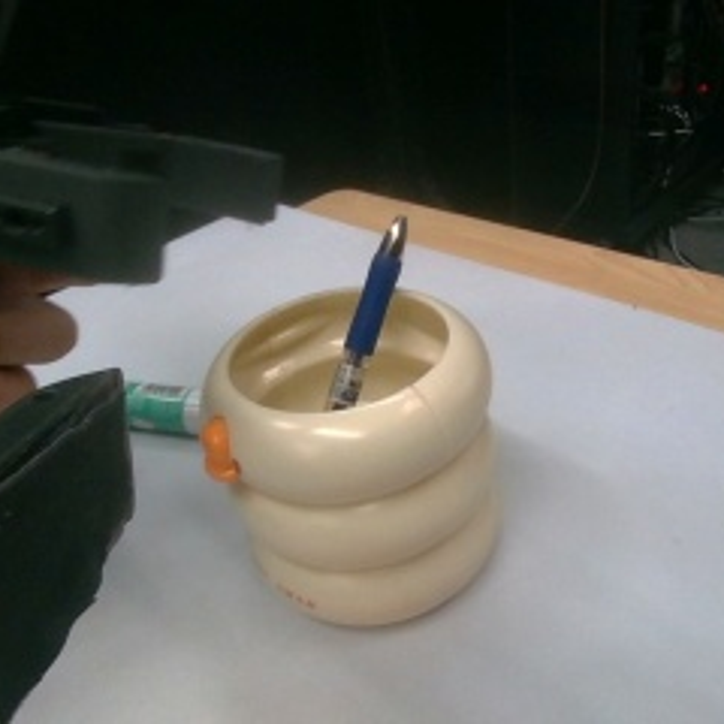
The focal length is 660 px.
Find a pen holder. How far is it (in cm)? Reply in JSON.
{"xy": [363, 481], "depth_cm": 19.8}
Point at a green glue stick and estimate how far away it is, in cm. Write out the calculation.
Pixel: (164, 405)
Endpoints: (160, 433), (164, 385)
Apparent size = sqrt((164 - 160)^2 + (433 - 385)^2) = 48 px
True size ≈ 2.6 cm
Depth = focal length * true size / apparent size = 660 * 2.6 / 48 = 35.8 cm
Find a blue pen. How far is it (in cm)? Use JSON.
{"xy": [369, 324], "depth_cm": 23.4}
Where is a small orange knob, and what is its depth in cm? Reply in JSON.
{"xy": [221, 466], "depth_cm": 20.9}
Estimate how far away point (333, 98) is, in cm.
146.3
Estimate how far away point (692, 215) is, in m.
1.874
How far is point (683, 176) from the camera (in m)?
1.792
